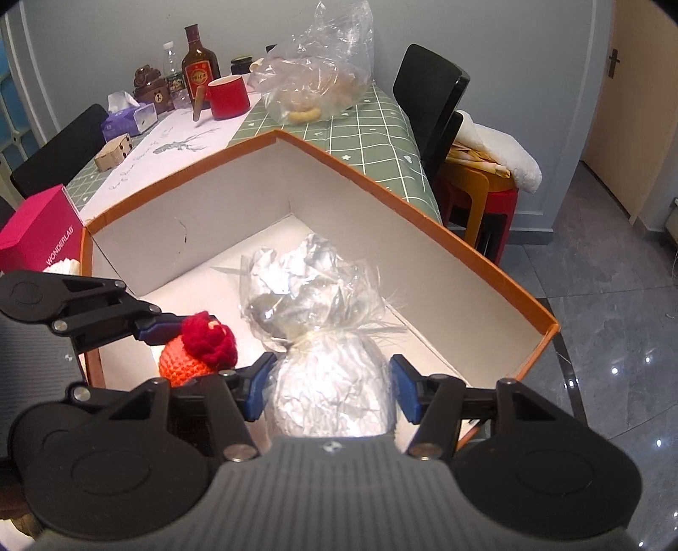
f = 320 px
<question>Which is closest to the camera between pixel 332,379 and pixel 299,27?</question>
<answer>pixel 332,379</answer>
<question>which of pixel 586,155 and pixel 210,279 does the camera see from farther away</question>
<answer>pixel 586,155</answer>
<question>Please tell me the depth of pixel 287,148 as seen from the camera. (Unit: inches) Number only.</question>
<answer>11.3</answer>
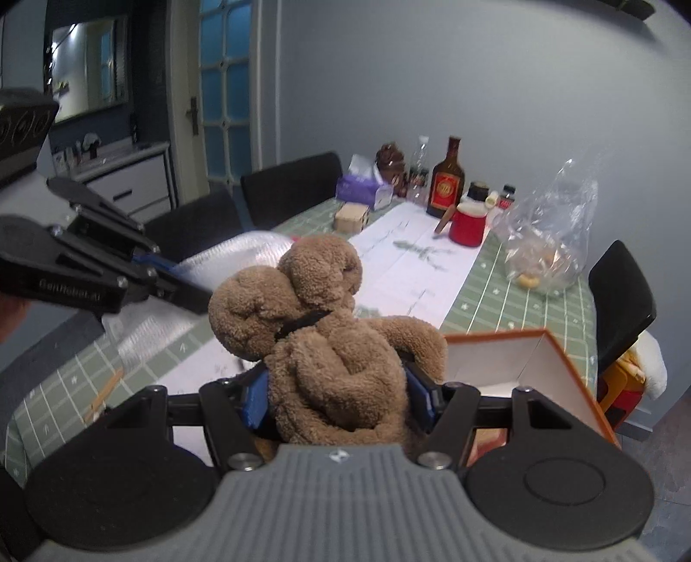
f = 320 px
<question>Which is closest to the camera between pixel 213,266 and pixel 276,154?</question>
<answer>pixel 213,266</answer>
<question>which of pixel 137,198 and pixel 585,413 does the camera see from farther away</question>
<answer>pixel 137,198</answer>
<question>Please tell me the depth of pixel 233,45 as seen from the camera. (Unit: inches) Number only.</question>
<answer>49.7</answer>
